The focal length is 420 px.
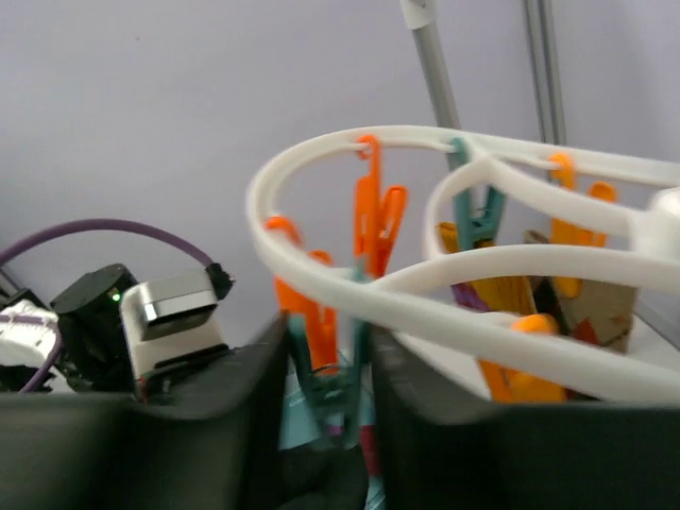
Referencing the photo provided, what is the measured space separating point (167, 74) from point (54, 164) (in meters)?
0.238

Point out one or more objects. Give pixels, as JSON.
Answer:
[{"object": "teal clip", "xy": [336, 402]}]

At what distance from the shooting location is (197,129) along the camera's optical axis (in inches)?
26.08

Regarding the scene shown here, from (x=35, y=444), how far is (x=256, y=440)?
0.132 feet

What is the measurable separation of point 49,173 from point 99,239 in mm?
130

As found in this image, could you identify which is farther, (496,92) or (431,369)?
(496,92)

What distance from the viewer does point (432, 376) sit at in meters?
0.087

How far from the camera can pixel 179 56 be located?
0.606 metres

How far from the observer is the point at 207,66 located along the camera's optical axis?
2.028 ft

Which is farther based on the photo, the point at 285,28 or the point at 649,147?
the point at 285,28

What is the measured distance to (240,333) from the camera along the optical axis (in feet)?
2.902

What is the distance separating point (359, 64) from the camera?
0.644 metres

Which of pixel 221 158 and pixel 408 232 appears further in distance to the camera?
pixel 408 232

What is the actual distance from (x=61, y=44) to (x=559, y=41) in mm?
737

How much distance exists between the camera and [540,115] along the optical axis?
0.720m

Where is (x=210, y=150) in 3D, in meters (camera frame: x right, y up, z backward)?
(-0.212, 0.178, -0.682)

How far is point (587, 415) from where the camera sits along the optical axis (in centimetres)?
3.4

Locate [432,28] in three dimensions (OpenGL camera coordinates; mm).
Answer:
(76, 189, -338)
